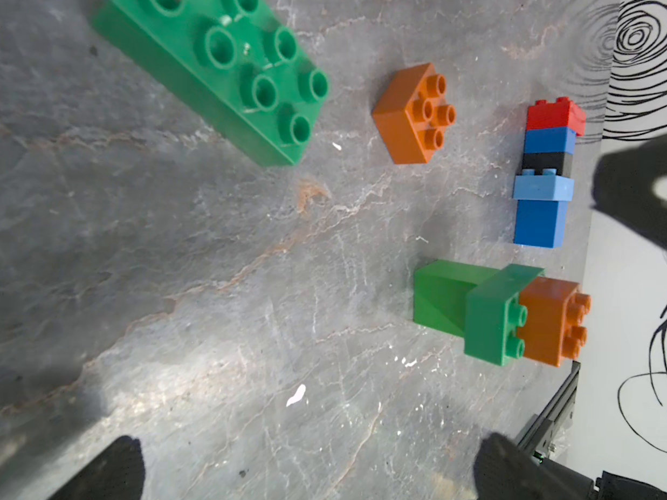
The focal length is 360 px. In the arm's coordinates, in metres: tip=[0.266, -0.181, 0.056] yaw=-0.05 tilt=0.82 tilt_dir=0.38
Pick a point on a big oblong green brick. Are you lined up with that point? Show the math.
Big oblong green brick: at (186, 15)
Going straight down, the gripper lands at: (212, 380)
Error right in the image ~ -0.013 m
Error up in the image ~ 0.103 m
Image right, in the arm's axes = (cos(yaw), sin(yaw)) = (cos(-0.05), sin(-0.05)) = (0.999, -0.050)
Image up, in the arm's axes = (-sin(yaw), cos(yaw)) = (0.050, 0.999)
Move = error right * image right + error up * image up = -0.013 * (0.999, -0.050) + 0.103 * (0.050, 0.999) = (-0.008, 0.104) m
New position = tip + move = (0.266, -0.181) + (-0.008, 0.104) = (0.258, -0.077) m
Length of the move = sqrt((-0.008)**2 + 0.104**2) = 0.104 m
Lined up (within 0.02 m)? 0.104 >= 0.02, so no
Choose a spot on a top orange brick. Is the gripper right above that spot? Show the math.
Top orange brick: at (413, 114)
Going straight down, the gripper lands at: (212, 380)
Error right in the image ~ 0.093 m
Error up in the image ~ 0.094 m
Image right, in the arm's axes = (cos(yaw), sin(yaw)) = (cos(-0.05), sin(-0.05)) = (0.999, -0.050)
Image up, in the arm's axes = (-sin(yaw), cos(yaw)) = (0.050, 0.999)
Move = error right * image right + error up * image up = 0.093 * (0.999, -0.050) + 0.094 * (0.050, 0.999) = (0.098, 0.089) m
New position = tip + move = (0.266, -0.181) + (0.098, 0.089) = (0.364, -0.092) m
Length of the move = sqrt(0.098**2 + 0.089**2) = 0.132 m
Lined up (within 0.02 m)? 0.132 >= 0.02, so no
